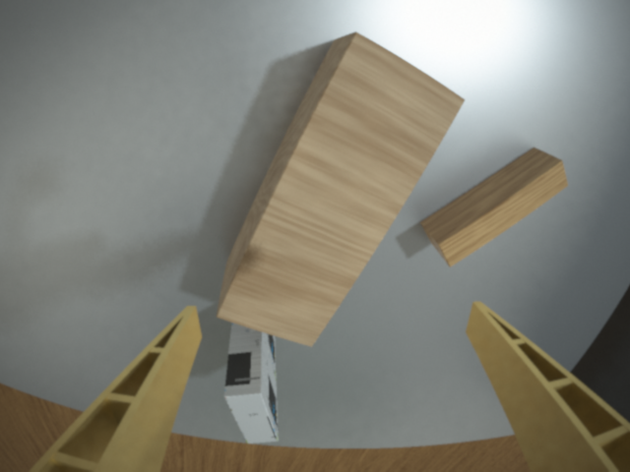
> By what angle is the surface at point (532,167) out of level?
about 90°
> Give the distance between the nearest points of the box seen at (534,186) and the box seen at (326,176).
about 7.2 cm
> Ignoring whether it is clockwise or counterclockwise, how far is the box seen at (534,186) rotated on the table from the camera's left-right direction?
about 34°
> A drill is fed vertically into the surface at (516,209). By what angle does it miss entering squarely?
about 0°
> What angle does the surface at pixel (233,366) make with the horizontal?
about 90°
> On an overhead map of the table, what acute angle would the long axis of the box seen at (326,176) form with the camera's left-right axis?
about 63°
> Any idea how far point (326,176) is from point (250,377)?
about 16.5 cm
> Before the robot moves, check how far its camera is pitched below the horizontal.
about 62°
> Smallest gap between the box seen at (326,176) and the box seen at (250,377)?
about 1.4 cm
